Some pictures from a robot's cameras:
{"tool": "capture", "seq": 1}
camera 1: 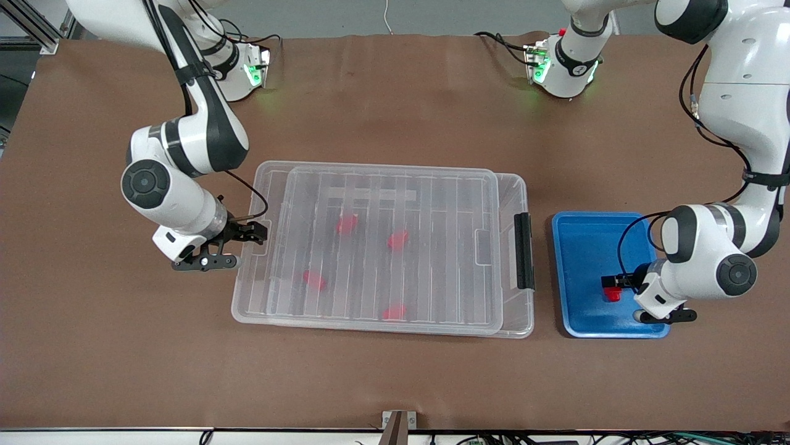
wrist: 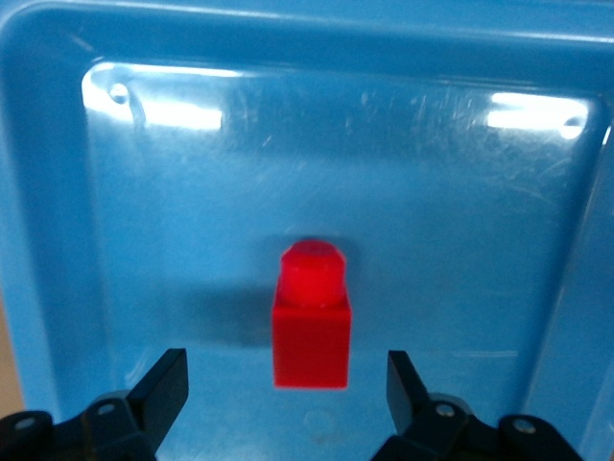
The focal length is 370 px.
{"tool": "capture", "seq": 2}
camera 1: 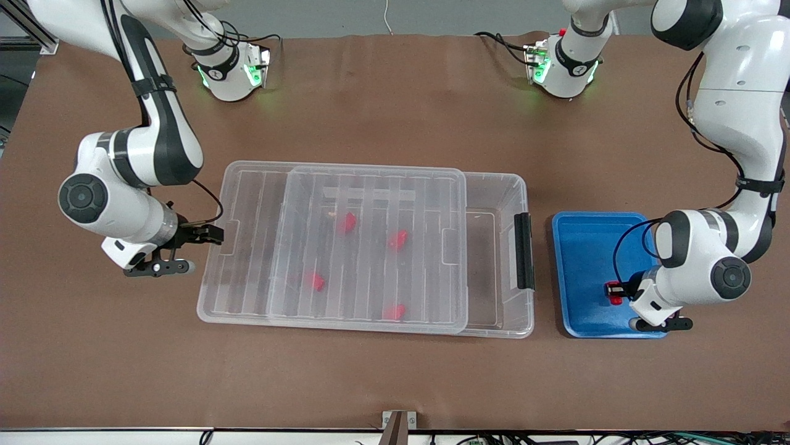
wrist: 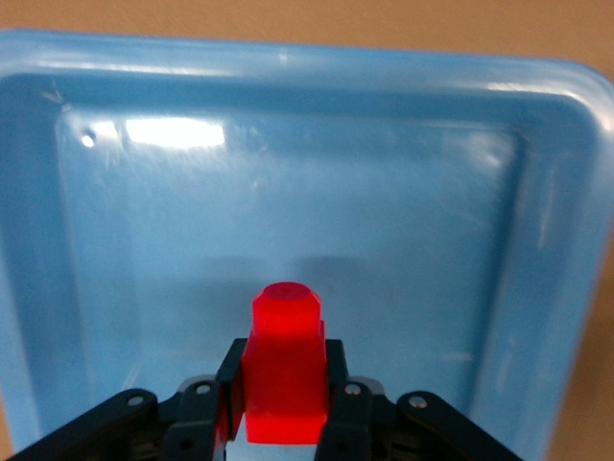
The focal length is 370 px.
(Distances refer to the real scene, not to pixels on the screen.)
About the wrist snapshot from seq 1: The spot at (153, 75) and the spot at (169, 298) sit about 9.6 cm from each other.
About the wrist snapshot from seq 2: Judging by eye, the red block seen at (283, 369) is 12.7 cm from the camera.
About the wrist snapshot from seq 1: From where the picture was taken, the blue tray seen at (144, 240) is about 16.4 cm away.
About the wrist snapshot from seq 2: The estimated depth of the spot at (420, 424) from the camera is 10.0 cm.
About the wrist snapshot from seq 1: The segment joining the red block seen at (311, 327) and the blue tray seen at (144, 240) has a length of 8.3 cm.
